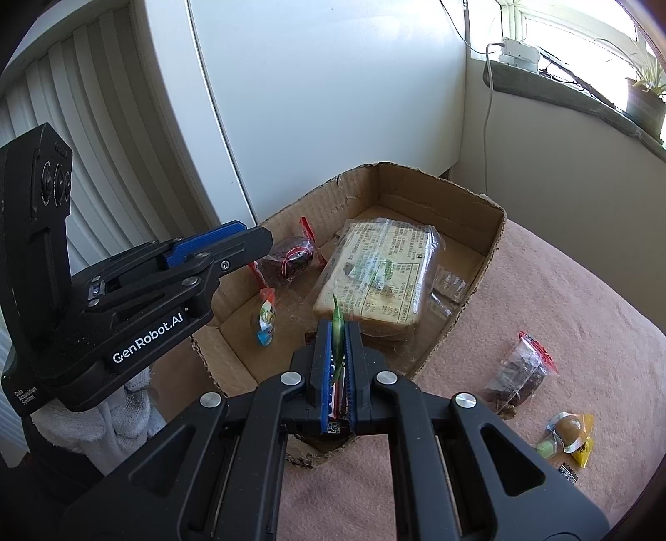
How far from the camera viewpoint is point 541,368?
128mm

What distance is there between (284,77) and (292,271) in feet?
0.669

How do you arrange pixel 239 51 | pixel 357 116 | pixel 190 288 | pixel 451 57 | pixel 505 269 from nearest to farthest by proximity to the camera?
pixel 190 288 < pixel 239 51 < pixel 505 269 < pixel 357 116 < pixel 451 57

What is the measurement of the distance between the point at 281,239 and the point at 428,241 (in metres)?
0.131

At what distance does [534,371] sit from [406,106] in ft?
1.406

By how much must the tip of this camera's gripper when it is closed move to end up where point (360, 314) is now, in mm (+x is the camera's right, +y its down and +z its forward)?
(17, -1, 42)

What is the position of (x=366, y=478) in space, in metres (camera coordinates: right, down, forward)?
(0.021, 0.143, 0.123)

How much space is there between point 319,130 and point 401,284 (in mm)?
220

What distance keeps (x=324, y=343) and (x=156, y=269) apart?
11.5 cm

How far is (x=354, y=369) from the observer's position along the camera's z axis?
0.083 meters

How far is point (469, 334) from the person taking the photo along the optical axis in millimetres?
187

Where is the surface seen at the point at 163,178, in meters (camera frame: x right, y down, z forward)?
(-0.232, -0.115, 0.279)

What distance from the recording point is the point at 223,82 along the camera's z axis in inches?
6.99

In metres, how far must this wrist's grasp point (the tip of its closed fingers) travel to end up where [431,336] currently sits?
0.100

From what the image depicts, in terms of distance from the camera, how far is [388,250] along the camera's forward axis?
201 mm

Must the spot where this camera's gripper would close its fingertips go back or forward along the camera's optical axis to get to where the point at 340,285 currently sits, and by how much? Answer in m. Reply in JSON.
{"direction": "forward", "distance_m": 0.059}

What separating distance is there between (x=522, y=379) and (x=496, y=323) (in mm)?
65

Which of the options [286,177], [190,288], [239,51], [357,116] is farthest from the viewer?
[357,116]

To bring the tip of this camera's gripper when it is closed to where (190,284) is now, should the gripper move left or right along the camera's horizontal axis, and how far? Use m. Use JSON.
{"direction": "left", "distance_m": 0.057}

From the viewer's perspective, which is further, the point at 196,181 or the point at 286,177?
the point at 286,177

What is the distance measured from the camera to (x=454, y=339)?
0.186m

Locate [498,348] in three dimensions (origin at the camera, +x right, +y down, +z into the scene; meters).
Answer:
(0.136, 0.072, 0.172)

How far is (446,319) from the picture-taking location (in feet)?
0.643

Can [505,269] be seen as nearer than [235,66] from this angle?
No

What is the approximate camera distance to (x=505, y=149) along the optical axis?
0.493m

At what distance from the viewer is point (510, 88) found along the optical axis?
0.386 meters

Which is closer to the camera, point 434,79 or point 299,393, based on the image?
point 299,393
